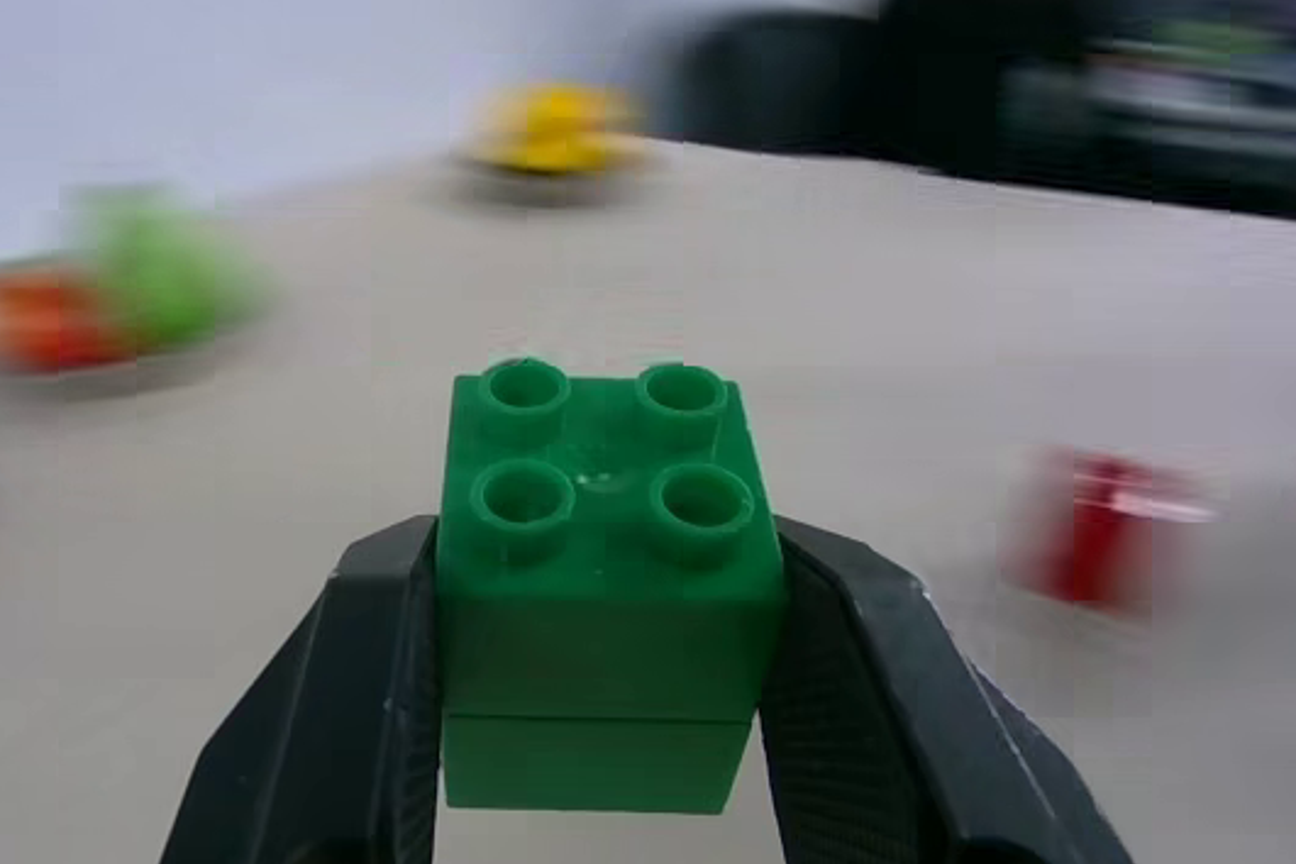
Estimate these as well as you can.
To grasp the green cube, the gripper must open about 3.1 cm.
A ruler laid along the green cube would read about 4.8 cm.
